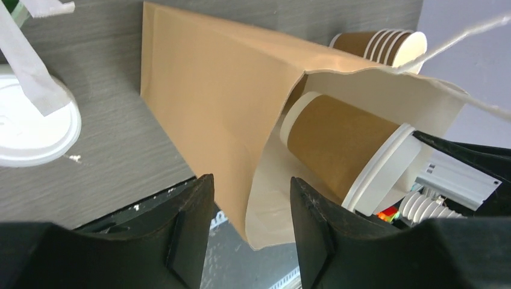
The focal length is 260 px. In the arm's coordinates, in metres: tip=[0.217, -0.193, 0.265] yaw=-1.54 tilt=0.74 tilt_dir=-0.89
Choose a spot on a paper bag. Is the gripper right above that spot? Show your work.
Paper bag: pixel (226, 68)
Going straight down, the gripper lands at: (228, 159)
Gap right in the picture ≈ 0.010 m
Gap up in the picture ≈ 0.054 m
Picture right, in the arm's axes = (cos(yaw), sin(yaw)) = (cos(-1.54), sin(-1.54)) = (0.031, -1.000)
Picture up, in the arm's axes = (-sin(yaw), cos(yaw)) = (1.000, 0.031)
Move = gap right · picture right + gap up · picture up = 0.010 · (0.031, -1.000) + 0.054 · (1.000, 0.031) = (0.054, -0.008) m
Target = tip + move = (0.217, -0.193) + (0.054, -0.008) = (0.271, -0.201) m
Length of the move = √(0.054² + (-0.008)²) = 0.055 m
Lined up (within 0.02 m)? 0.055 ≥ 0.02, so no
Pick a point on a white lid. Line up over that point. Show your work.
White lid: pixel (38, 136)
Going straight down, the gripper lands at: (228, 159)
Gap right in the picture ≈ -0.110 m
Gap up in the picture ≈ -0.023 m (as if seen from straight overhead; perspective puts the point's pixel above the landing spot)
Picture right, in the arm's axes = (cos(yaw), sin(yaw)) = (cos(-1.54), sin(-1.54)) = (0.031, -1.000)
Picture up, in the arm's axes = (-sin(yaw), cos(yaw)) = (1.000, 0.031)
Move = gap right · picture right + gap up · picture up = -0.110 · (0.031, -1.000) + (-0.023) · (1.000, 0.031) = (-0.026, 0.109) m
Target = tip + move = (0.217, -0.193) + (-0.026, 0.109) = (0.191, -0.084) m
Length of the move = √((-0.026)² + 0.109²) = 0.112 m
Lined up to begin with (within 0.02 m)? 0.112 ≥ 0.02, so no
